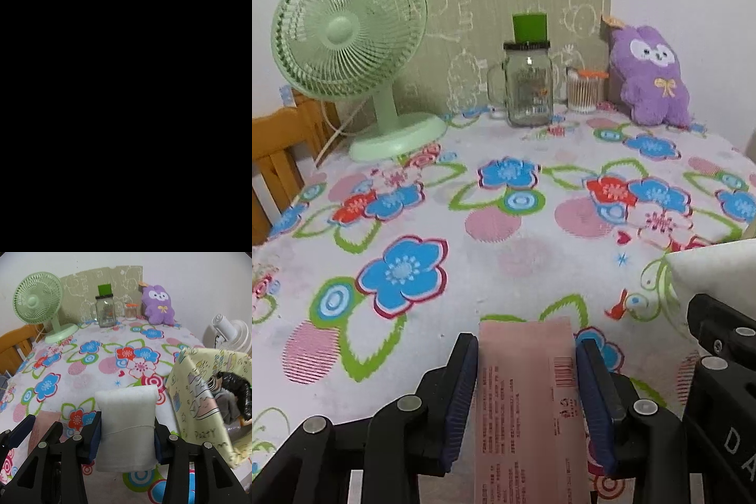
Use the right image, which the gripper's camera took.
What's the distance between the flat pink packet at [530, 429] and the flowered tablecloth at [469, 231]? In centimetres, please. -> 22.4 cm
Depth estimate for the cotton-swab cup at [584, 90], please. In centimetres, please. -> 51.2 cm
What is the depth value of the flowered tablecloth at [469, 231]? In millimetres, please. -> 302 mm
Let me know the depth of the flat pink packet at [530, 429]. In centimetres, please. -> 9.7 cm
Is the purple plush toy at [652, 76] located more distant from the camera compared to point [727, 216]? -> yep
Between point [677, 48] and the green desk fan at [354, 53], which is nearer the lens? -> the green desk fan at [354, 53]
